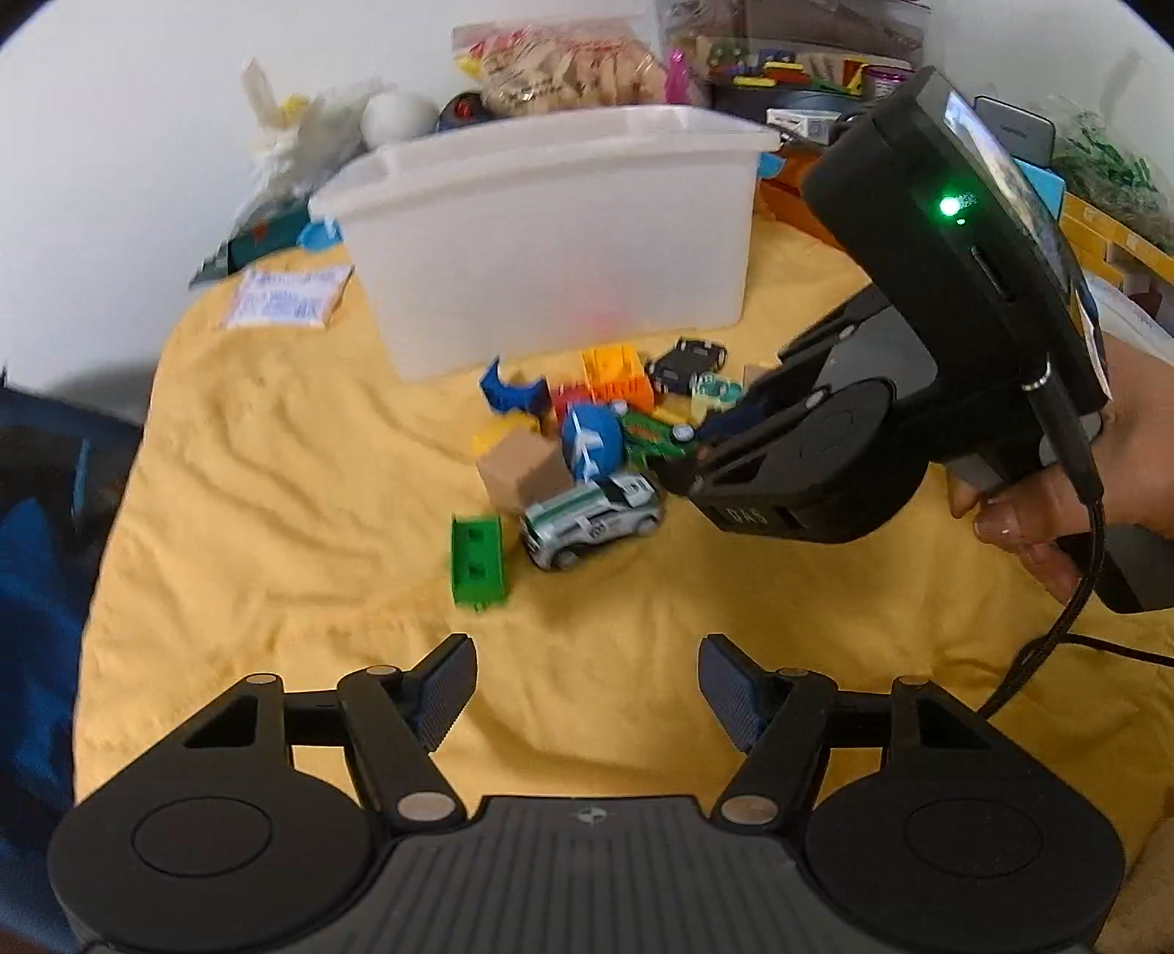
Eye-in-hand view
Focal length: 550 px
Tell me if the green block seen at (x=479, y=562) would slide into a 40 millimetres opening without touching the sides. Yes.
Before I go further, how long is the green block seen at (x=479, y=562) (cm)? ~4.3 centimetres.
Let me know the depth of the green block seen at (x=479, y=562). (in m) ~0.233 metres.
